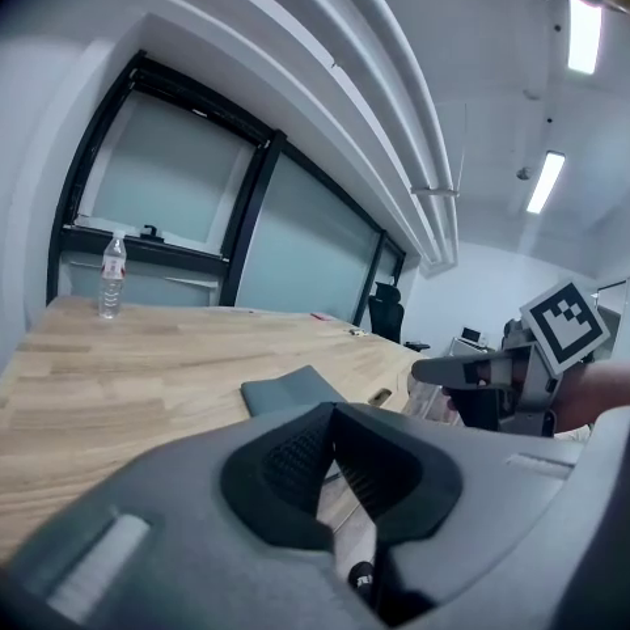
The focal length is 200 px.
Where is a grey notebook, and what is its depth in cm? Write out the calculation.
Position in the image: (291, 392)
Endpoints: (242, 398), (328, 382)
Size in pixels = sqrt((328 - 242)**2 + (398 - 382)**2) = 87 px
True size ~ 16.0 cm
Distance from the camera = focal length * true size / size in pixels = 200 * 16.0 / 87 = 36.8 cm
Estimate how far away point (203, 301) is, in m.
1.066
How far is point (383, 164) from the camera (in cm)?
137.7
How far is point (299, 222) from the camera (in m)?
1.445
